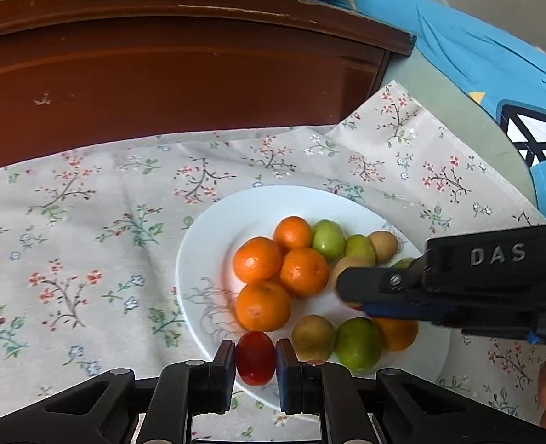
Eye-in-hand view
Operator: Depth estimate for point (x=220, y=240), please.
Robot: ~24.7 centimetres
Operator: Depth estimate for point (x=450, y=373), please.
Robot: ~21.5 centimetres
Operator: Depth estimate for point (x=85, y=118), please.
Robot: ~27.3 centimetres
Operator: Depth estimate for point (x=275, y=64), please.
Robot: ~33.2 centimetres
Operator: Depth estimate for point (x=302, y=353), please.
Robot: ~18.4 centimetres
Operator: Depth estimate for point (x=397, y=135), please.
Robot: ~40.3 centimetres
